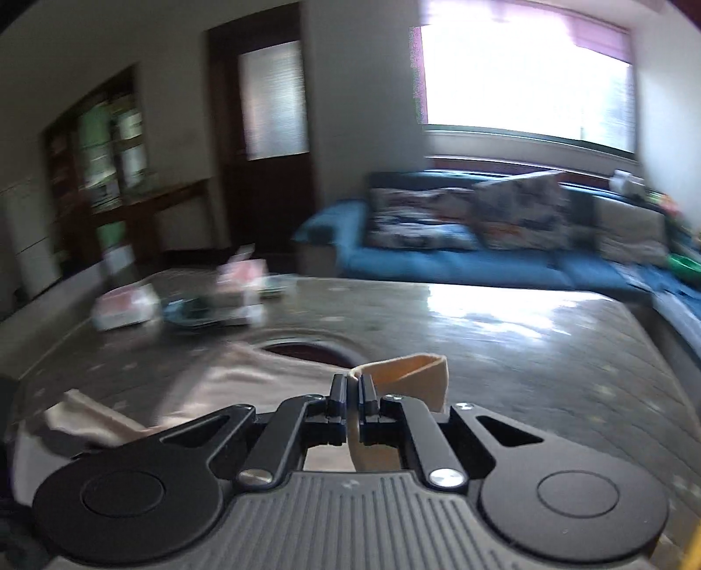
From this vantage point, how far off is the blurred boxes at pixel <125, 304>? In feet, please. 1.8
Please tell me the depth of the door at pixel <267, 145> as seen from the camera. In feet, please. 7.8
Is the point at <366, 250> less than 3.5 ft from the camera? no
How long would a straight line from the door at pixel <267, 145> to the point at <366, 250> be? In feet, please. 4.8
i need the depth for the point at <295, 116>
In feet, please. 7.3
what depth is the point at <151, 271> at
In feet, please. 8.8
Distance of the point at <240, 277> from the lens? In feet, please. 1.9
